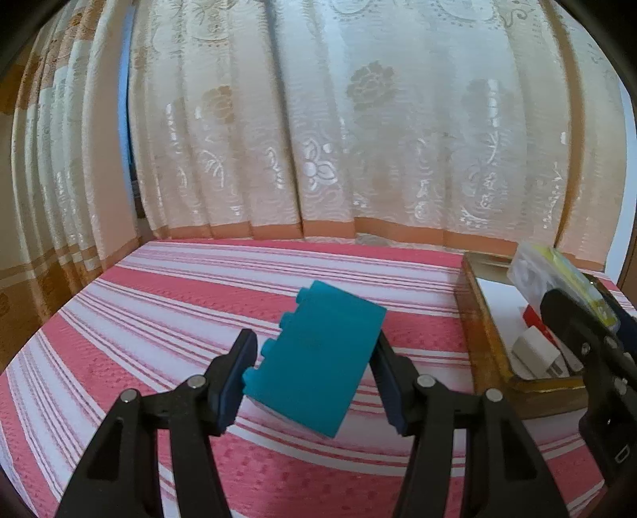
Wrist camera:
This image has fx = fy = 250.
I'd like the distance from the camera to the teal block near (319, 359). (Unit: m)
The camera is 0.091 m from the teal block near (319, 359).
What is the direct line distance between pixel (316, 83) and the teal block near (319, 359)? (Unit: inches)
That's roughly 13.8 in.
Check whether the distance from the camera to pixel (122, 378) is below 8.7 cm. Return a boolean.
false
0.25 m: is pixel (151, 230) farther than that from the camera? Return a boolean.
true
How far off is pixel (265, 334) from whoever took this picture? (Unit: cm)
The depth is 23.3 cm.
